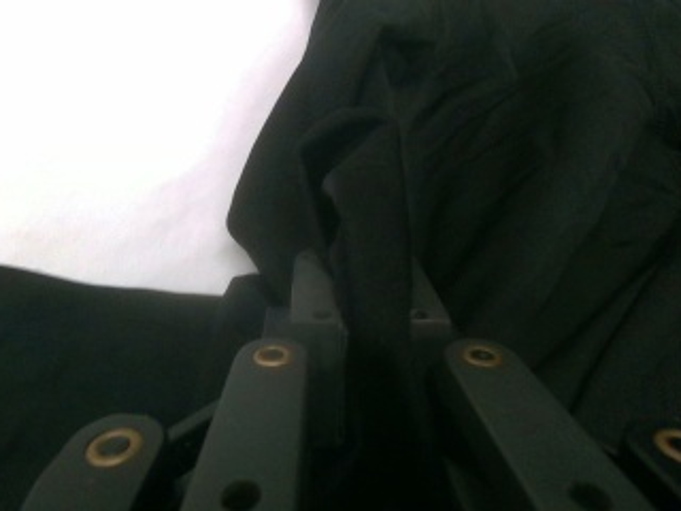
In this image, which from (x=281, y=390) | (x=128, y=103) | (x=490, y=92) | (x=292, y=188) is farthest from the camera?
(x=490, y=92)

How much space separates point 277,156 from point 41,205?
0.065m

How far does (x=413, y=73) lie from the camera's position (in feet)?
0.580

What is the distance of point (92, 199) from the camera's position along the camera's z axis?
0.399ft

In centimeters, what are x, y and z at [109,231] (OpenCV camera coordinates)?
(-6.2, -0.7, 11.9)

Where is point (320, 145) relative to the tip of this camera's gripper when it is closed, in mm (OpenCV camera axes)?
(-7, -33, -3)

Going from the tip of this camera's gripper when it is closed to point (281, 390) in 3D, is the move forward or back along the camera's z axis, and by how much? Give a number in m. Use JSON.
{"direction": "back", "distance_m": 0.049}

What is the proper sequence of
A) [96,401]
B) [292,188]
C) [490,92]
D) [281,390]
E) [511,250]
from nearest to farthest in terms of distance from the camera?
[281,390] < [96,401] < [292,188] < [511,250] < [490,92]

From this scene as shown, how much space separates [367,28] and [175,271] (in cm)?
11.1

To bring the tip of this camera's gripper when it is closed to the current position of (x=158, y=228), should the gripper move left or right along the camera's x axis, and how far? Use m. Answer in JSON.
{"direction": "left", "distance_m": 0.052}

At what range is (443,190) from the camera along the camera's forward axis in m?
0.167

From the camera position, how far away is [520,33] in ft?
0.685

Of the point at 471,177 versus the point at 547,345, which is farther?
the point at 471,177

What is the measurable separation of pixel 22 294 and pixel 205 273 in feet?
0.128

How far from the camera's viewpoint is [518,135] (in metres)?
0.183

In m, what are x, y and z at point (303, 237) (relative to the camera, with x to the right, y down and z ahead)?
(-0.009, -0.004, 0.111)

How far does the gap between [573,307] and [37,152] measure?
0.175 metres

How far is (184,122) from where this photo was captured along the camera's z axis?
0.455 ft

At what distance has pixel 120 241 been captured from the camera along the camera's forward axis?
119 mm

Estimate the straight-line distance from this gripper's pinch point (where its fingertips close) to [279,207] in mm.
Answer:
25

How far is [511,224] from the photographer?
16.8 cm

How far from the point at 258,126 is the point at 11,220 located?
75 mm

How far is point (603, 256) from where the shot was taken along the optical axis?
17.7 centimetres

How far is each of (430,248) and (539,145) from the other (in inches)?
2.74

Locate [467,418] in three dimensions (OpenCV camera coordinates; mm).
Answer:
(17, 22, 62)

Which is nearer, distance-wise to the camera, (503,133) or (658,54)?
(503,133)

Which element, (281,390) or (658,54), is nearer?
(281,390)
